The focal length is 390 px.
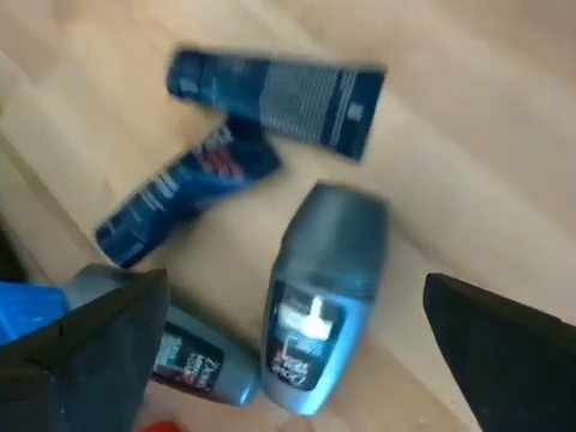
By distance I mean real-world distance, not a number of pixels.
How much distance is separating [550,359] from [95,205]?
28.6 cm

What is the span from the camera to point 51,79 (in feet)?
1.022

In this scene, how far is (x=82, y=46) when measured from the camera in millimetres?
304

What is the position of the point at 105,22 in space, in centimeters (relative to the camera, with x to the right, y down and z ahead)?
(-14.5, -15.3, 29.7)

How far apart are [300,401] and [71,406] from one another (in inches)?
5.55

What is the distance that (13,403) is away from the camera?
0.153 ft

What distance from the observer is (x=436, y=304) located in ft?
0.341

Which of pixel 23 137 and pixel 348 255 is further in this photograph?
pixel 23 137

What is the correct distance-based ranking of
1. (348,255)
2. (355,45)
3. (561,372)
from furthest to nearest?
1. (355,45)
2. (348,255)
3. (561,372)

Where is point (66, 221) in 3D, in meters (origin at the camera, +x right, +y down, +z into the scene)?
(-0.172, 0.004, 0.289)

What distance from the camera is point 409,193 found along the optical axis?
21.4 centimetres

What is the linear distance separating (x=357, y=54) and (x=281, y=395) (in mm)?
192

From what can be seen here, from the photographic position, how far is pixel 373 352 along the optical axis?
0.684ft

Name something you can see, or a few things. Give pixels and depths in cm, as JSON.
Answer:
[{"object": "grey roll-on bottle", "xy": [325, 294], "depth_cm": 16.2}]

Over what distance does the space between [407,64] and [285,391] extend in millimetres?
185

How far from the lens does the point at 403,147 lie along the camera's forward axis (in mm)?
217

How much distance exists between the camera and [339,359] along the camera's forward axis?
0.174 metres

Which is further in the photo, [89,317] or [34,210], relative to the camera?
[34,210]
